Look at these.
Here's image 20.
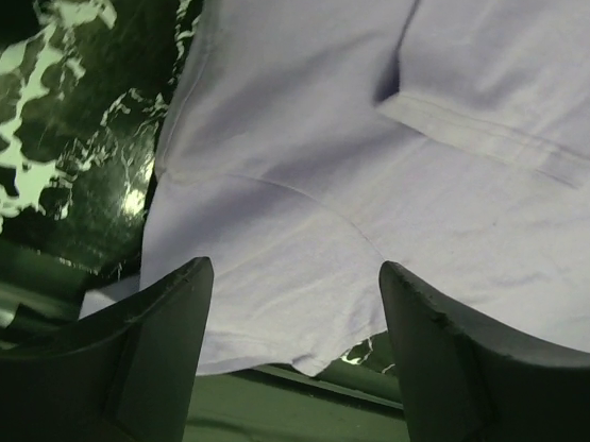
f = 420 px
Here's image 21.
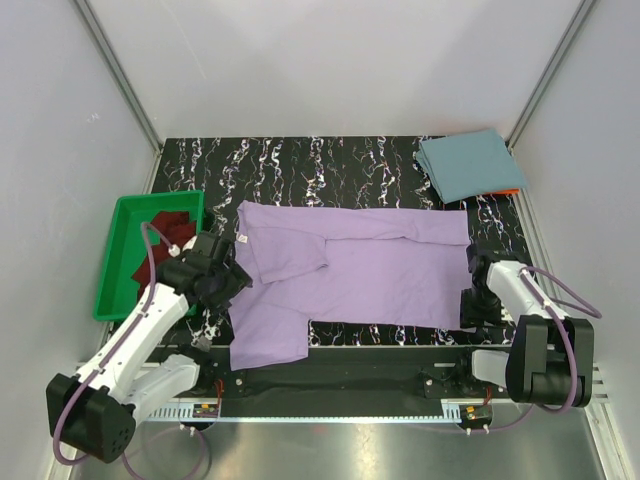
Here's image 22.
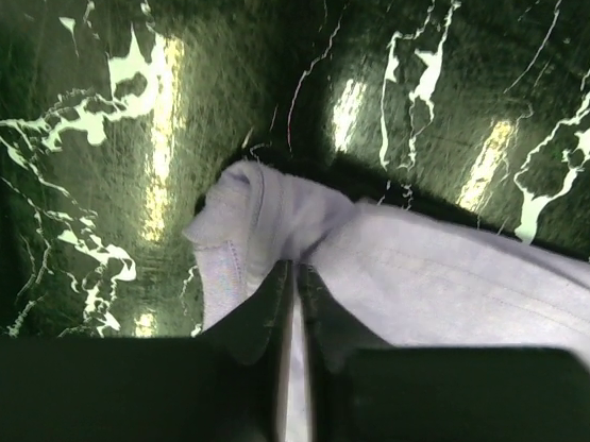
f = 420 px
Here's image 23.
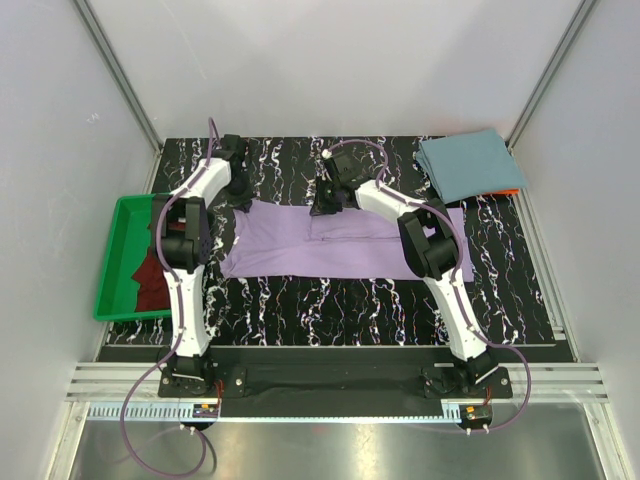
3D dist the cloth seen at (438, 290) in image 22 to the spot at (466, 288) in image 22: 11 mm
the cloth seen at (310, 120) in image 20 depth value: 217 mm
